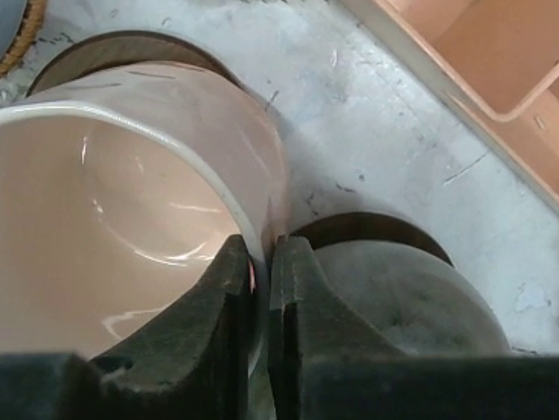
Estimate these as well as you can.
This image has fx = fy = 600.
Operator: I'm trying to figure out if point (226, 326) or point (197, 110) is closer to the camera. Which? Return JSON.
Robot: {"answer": "point (226, 326)"}
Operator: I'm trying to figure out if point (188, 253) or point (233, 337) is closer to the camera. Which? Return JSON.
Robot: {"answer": "point (233, 337)"}
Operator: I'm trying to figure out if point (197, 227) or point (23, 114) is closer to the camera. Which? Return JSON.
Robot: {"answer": "point (23, 114)"}
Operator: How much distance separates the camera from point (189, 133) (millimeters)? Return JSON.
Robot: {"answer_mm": 137}
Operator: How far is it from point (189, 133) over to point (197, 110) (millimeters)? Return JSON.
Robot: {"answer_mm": 20}
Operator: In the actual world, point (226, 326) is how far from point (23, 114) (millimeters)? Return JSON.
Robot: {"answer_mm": 70}
